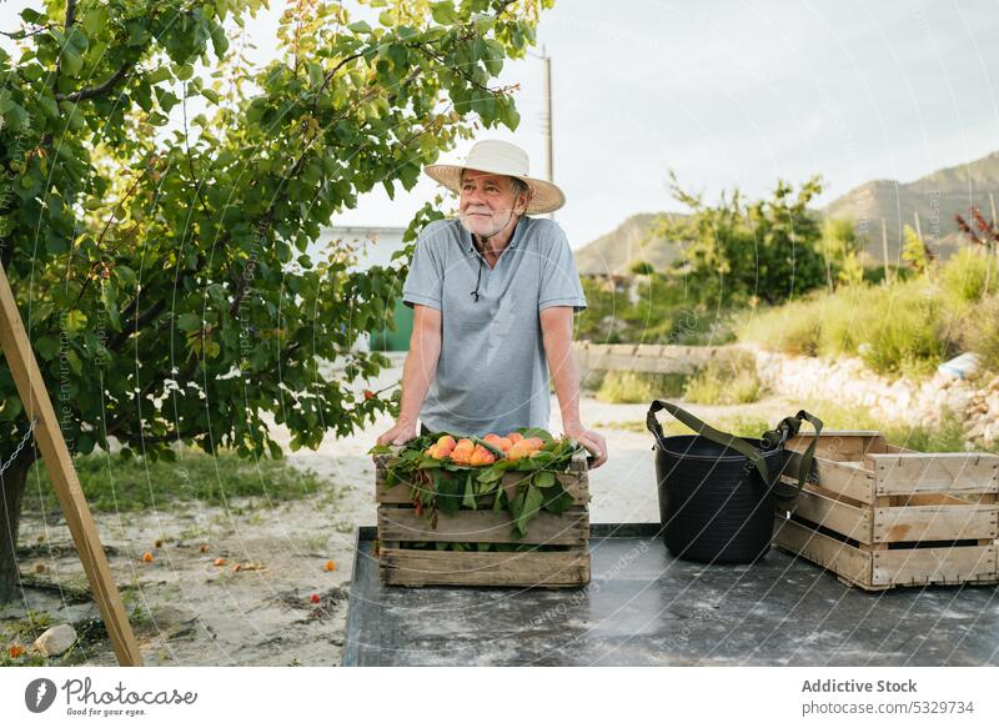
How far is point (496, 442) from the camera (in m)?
2.375
